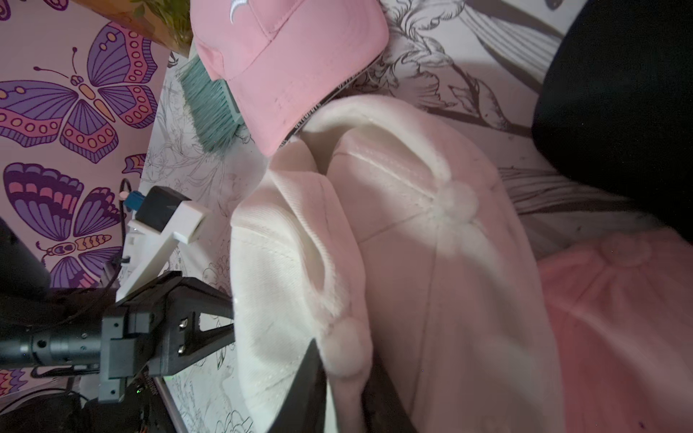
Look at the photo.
> Measuring horizontal pixel position from the image's left edge, is the teal brush at <209, 101> farther from that edge than the smoother cream crown at <449, 280>?
no
> If motion from the teal brush at <209, 101>'s position to the smoother cream crown at <449, 280>'s position continued one more equal step, would it end up to the left or right of the smoother cream crown at <449, 280>?
right
> Scanning the photo from top to bottom, which of the smoother cream crown at <449, 280> or the teal brush at <209, 101> would you reach first?
the teal brush
> If you crop this photo from the bottom edge upward, is the teal brush at <209, 101> the last of the two to be cut away, compared with the smoother cream crown at <449, 280>?
yes
> With focus locked on the teal brush at <209, 101>, does the pink cap at <292, 63> sit behind the focus or in front of the focus?
in front of the focus
